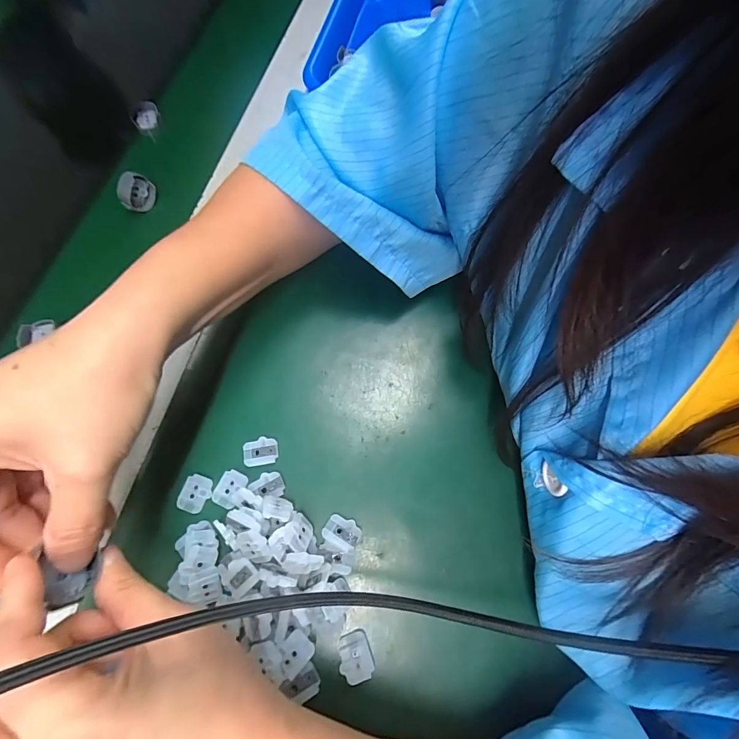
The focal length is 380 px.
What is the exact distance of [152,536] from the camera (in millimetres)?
225

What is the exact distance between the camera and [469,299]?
292 mm

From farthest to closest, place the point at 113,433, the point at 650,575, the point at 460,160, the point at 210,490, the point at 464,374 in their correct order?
the point at 464,374 > the point at 210,490 > the point at 460,160 > the point at 650,575 > the point at 113,433

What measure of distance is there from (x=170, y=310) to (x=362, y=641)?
199 millimetres

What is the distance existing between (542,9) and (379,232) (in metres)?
0.120

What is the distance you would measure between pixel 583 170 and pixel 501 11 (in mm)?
89

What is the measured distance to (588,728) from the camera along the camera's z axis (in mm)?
161

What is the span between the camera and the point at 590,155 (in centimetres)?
14.0

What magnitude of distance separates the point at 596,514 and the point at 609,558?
24 mm

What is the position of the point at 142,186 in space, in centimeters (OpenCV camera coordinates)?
(-19.2, -15.5, 32.0)

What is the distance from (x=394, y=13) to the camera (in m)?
0.425

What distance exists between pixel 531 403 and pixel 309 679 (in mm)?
190

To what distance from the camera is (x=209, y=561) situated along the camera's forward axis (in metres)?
0.214

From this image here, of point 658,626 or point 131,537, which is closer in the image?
point 658,626

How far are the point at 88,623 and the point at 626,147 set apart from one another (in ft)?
0.938

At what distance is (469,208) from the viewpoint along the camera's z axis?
0.221 metres

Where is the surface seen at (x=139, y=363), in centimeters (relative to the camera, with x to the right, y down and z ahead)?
(-9.7, -0.3, 16.0)

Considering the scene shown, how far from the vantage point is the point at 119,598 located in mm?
163

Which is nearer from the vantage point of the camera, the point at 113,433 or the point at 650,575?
the point at 113,433

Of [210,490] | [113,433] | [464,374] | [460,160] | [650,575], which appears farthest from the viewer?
[464,374]

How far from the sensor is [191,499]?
9.10 inches

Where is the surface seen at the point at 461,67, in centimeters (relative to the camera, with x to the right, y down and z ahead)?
(4.5, -14.8, 18.6)
